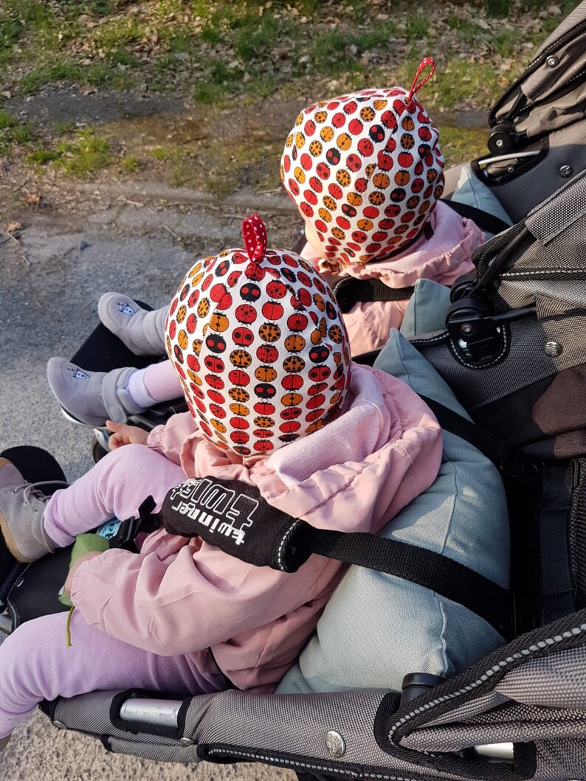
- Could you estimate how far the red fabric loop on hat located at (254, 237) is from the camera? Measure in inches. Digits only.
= 31.1
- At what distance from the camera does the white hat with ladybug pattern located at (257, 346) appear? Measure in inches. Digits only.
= 30.9
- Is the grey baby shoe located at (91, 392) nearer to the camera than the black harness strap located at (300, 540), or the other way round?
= black harness strap
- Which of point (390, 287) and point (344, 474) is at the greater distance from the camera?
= point (390, 287)
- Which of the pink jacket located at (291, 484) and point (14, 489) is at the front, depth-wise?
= pink jacket located at (291, 484)
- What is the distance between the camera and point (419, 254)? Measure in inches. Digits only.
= 43.8
